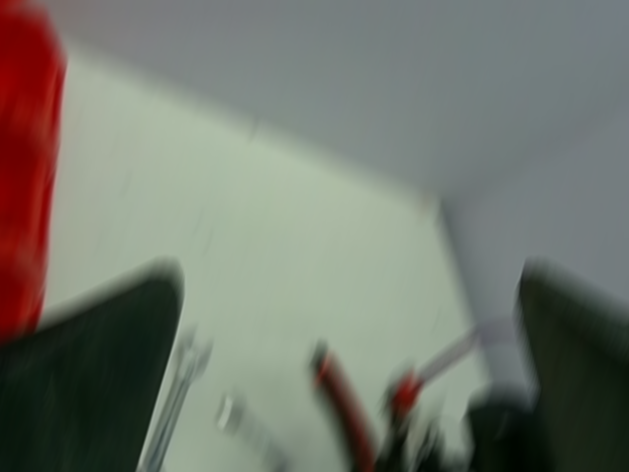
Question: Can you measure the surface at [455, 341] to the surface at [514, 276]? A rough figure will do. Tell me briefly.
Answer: 16 cm

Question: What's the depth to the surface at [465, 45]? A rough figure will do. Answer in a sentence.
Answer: The camera is 71 cm from the surface at [465, 45].

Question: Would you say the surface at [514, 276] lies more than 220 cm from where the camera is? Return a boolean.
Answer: False

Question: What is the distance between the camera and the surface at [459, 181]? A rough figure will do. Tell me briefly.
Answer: Depth: 99 cm.

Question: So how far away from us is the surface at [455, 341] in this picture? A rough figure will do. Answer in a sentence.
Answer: I'd say 91 cm.

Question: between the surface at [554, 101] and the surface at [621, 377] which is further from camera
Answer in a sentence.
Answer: The surface at [554, 101] is further.

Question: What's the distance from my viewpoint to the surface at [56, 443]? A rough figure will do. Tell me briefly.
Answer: Maybe 10 cm.

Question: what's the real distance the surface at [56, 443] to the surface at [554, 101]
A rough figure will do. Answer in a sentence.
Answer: I get 87 cm.

